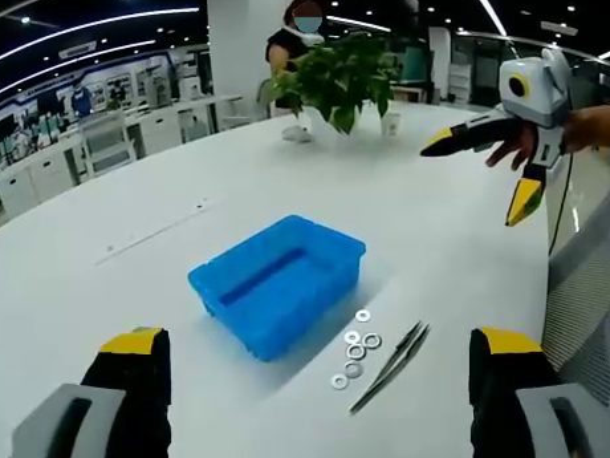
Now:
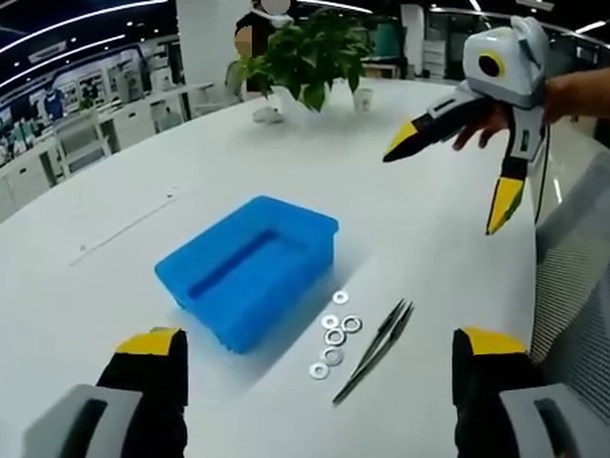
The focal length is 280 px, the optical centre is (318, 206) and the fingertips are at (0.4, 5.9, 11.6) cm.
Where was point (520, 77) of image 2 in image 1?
[542, 97]
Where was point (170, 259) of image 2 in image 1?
[203, 268]
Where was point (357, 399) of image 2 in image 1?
[373, 410]
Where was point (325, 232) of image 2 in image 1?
[352, 254]
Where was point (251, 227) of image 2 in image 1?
[282, 244]
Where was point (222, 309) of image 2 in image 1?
[250, 319]
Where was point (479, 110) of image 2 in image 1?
[510, 130]
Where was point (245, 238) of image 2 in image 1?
[276, 254]
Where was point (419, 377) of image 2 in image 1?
[432, 391]
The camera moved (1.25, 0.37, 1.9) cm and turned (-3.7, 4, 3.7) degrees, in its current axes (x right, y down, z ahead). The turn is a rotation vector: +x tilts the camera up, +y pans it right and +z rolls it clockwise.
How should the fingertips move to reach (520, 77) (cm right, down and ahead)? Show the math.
In image 1: (542, 97)
Lens distortion: too large to triangulate
Estimated depth ≈ 17.2 cm
Right of the camera ≈ 17.0 cm
Down from the camera ≈ -10.9 cm
Offset = (right, down, depth) − fingertips = (17.0, -10.9, 17.2) − (0.4, 5.9, 11.6) = (16.6, -16.8, 5.6) cm
Between the fingers? no
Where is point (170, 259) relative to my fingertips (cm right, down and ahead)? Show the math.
In image 1: (203, 268)
Lens distortion: too large to triangulate
Estimated depth ≈ 25.5 cm
Right of the camera ≈ -15.2 cm
Down from the camera ≈ 5.4 cm
Offset = (right, down, depth) − fingertips = (-15.2, 5.4, 25.5) − (0.4, 5.9, 11.6) = (-15.6, -0.5, 13.9) cm
Between the fingers? no
